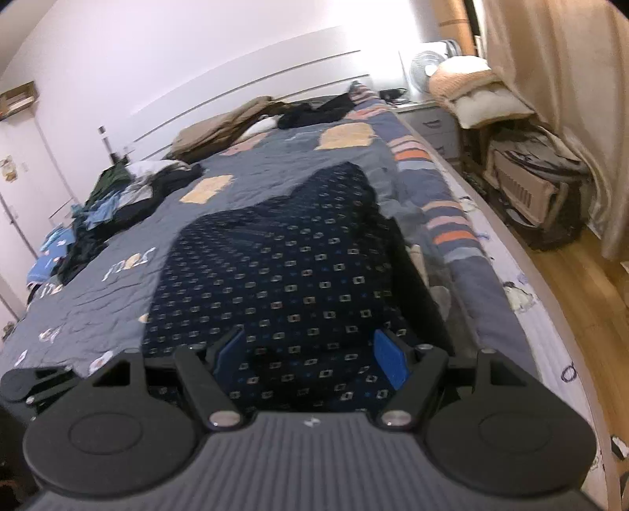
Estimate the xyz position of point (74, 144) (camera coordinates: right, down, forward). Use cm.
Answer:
(-205.0, -105.1, 176.4)

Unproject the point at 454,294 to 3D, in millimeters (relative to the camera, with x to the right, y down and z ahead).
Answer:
(161, 33, 303)

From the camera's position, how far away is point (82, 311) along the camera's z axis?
0.60 meters

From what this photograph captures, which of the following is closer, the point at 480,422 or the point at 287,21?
the point at 480,422

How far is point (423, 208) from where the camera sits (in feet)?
1.51

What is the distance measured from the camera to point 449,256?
0.36m

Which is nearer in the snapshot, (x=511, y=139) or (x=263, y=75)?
(x=511, y=139)

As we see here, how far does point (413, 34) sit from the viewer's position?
3.980 ft

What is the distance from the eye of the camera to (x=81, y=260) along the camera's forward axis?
846 mm

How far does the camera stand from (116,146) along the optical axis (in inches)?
70.20

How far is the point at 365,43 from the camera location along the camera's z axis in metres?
1.28

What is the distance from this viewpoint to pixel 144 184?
3.480 feet

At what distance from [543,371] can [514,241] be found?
24.6 cm

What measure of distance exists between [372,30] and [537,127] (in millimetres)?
1043

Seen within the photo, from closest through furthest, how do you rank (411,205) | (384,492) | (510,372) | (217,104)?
(384,492) < (510,372) < (411,205) < (217,104)

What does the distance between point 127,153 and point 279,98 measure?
4.068 feet

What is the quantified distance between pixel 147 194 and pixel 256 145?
52.6 centimetres

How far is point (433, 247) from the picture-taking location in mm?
384

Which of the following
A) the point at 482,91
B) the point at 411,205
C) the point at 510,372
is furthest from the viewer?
the point at 482,91

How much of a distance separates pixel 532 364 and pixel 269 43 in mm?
1813

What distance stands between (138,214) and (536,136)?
1.59m

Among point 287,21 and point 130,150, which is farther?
point 130,150

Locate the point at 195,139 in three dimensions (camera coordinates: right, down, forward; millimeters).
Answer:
(-630, -688, 1417)
